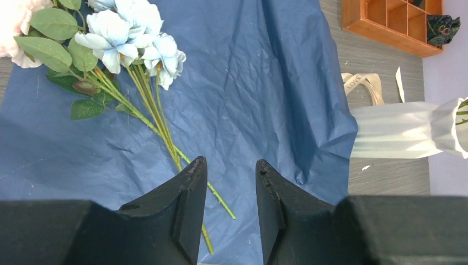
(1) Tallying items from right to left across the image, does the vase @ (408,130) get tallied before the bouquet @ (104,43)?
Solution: yes
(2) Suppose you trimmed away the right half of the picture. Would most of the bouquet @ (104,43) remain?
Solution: yes
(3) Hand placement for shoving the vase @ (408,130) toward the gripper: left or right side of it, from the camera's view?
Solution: right
